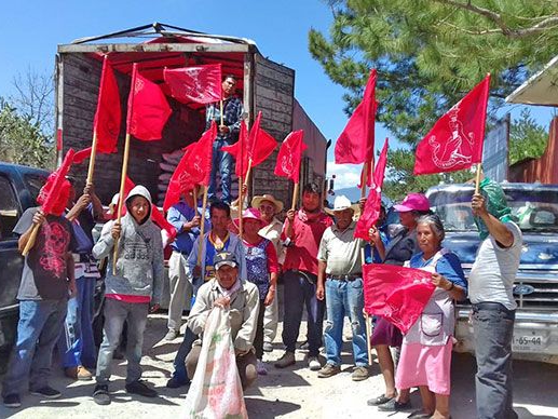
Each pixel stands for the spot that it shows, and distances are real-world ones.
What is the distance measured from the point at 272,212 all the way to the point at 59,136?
314 centimetres

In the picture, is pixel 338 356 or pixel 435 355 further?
pixel 338 356

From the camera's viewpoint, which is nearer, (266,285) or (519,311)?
(519,311)

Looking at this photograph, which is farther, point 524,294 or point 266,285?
point 266,285

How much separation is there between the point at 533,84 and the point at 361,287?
7149 mm

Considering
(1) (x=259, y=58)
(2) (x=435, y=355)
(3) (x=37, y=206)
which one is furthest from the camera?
(1) (x=259, y=58)

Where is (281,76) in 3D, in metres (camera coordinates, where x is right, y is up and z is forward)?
(0.03, 1.91, 7.98)

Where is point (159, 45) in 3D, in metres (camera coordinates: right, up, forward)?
(-1.62, 2.20, 7.49)

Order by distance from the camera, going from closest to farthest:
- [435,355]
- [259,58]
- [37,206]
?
[435,355] → [37,206] → [259,58]

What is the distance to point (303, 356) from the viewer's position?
249 inches

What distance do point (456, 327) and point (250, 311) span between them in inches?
69.2

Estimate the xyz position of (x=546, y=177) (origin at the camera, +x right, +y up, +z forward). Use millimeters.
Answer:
(6348, 755, 13206)

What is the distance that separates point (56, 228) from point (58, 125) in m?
3.21

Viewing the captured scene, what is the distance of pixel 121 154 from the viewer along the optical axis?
8790mm

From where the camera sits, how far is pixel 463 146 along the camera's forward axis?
4.52 meters

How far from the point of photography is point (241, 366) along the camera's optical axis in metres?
4.45

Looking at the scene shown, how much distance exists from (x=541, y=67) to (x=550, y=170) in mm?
7986

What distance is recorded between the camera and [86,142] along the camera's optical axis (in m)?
7.91

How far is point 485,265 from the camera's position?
400 centimetres

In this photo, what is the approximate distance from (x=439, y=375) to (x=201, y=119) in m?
8.38

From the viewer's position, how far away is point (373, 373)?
568 centimetres

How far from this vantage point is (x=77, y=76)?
782 cm

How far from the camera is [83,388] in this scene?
501 cm
